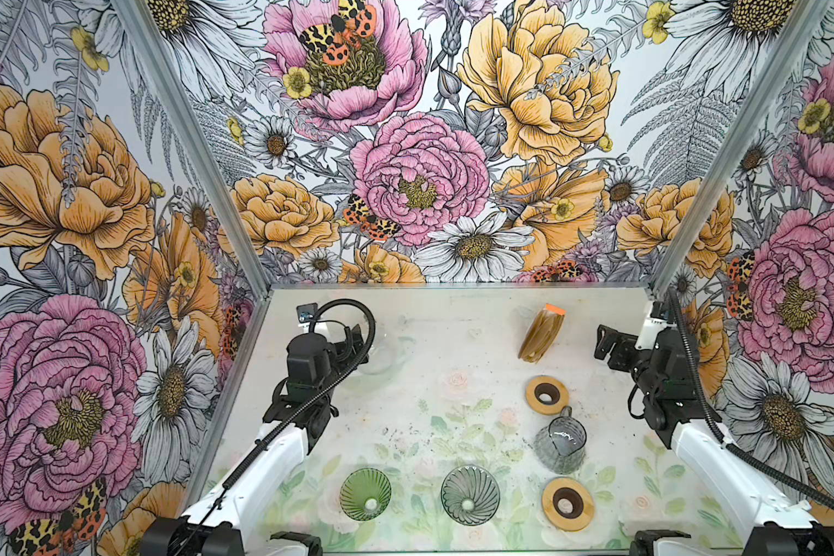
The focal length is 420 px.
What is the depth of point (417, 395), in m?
1.004
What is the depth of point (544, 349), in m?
1.037
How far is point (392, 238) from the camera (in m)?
1.159
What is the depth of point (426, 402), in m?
0.995
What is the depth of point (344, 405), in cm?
99.8
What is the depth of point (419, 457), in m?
0.906
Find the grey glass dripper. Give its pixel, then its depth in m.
(470, 495), 0.830 m
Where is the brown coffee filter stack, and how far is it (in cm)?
(543, 332), 104.4 cm
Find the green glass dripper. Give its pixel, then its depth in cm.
(366, 493), 81.8 cm
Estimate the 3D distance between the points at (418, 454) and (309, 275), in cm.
66.7
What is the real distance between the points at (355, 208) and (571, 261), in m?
0.642
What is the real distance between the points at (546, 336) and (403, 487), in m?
0.491
